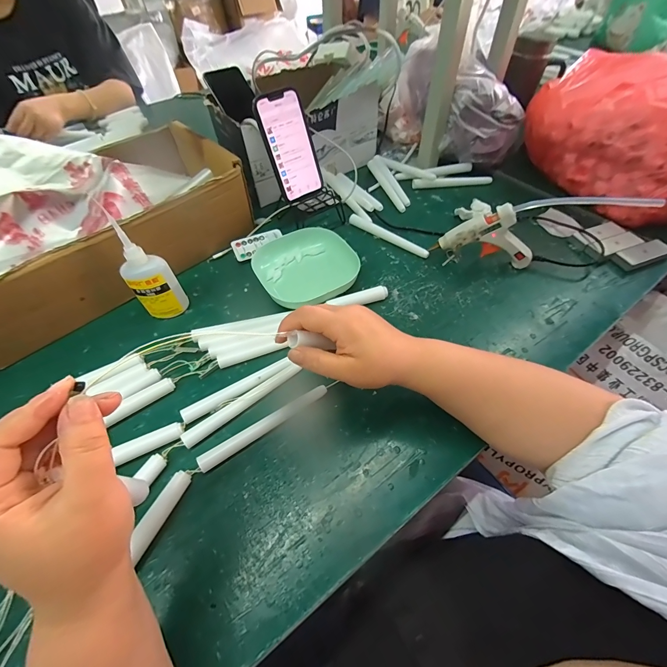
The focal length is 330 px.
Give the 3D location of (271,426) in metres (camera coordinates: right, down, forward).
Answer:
(-0.069, 0.104, 0.365)

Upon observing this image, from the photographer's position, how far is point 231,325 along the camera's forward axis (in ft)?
1.430

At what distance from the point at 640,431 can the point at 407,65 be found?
71.1cm

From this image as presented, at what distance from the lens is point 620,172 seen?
1.711 ft

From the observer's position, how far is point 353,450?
1.135 feet

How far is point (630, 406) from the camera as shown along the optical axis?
29.4 cm

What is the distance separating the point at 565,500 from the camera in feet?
0.914

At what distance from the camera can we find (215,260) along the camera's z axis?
531mm

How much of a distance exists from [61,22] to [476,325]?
1253 millimetres

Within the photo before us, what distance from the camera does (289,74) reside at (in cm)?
66.3

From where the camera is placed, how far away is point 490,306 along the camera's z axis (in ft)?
1.497

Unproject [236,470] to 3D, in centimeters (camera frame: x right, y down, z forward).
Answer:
(-10.2, 14.4, 34.2)

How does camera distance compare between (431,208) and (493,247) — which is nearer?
(493,247)

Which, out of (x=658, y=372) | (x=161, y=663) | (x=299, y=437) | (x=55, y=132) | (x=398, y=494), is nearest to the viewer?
(x=161, y=663)

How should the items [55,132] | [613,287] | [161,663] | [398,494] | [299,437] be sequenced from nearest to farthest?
[161,663] < [398,494] < [299,437] < [613,287] < [55,132]

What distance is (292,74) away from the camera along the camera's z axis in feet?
2.179

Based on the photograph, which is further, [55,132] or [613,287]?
[55,132]

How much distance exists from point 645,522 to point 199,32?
1175mm

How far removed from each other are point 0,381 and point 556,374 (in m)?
0.657

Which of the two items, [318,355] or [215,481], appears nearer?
[318,355]

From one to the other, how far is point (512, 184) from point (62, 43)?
47.26 inches

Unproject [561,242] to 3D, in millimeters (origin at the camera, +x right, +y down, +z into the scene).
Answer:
(373, -149, 533)

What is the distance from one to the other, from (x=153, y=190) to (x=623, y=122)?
0.725 metres
